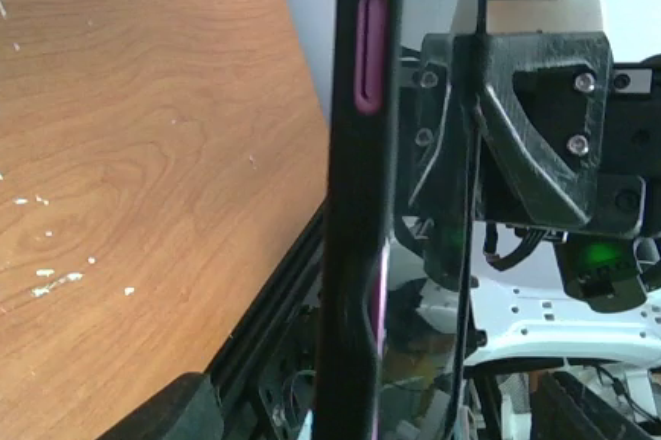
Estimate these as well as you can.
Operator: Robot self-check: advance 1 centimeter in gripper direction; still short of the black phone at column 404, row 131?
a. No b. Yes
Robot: b
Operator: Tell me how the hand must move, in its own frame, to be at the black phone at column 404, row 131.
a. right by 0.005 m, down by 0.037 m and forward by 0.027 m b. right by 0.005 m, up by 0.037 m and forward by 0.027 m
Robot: b
